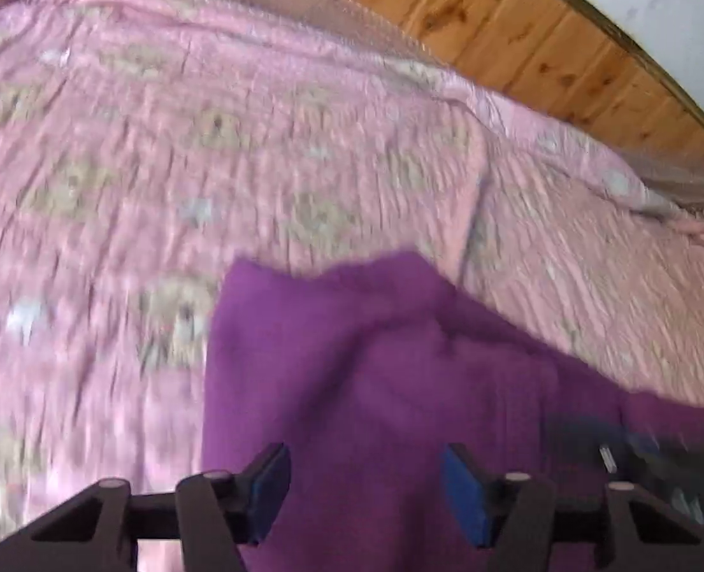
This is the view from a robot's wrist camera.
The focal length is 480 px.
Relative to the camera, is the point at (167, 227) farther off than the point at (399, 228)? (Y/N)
N
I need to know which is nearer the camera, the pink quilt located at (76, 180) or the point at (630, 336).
the pink quilt located at (76, 180)
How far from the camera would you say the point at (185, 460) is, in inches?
7.5 inches
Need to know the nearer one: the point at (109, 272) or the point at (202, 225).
the point at (109, 272)
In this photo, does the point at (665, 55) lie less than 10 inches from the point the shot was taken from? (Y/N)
N
